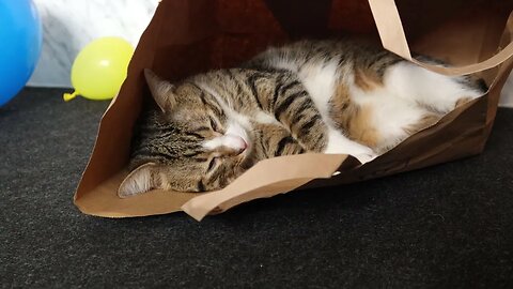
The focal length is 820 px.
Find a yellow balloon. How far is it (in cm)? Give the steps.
Location: (100, 69)
Endpoints: (66, 101), (124, 40)
Span in pixels = sqrt((124 - 66)**2 + (101 - 40)**2) = 84 px
Real span ~ 12.3 cm
Distance from the camera = focal length * real span / span in pixels = 820 * 12.3 / 84 = 120.1 cm
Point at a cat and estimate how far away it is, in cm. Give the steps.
Location: (285, 113)
Endpoints: (131, 146), (478, 81)
Span in pixels = sqrt((478 - 131)**2 + (146 - 81)**2) = 353 px
Real span ~ 42.7 cm
Distance from the camera = focal length * real span / span in pixels = 820 * 42.7 / 353 = 99.2 cm
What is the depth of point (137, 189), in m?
0.925
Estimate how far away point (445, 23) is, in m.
1.046
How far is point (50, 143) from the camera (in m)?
1.146
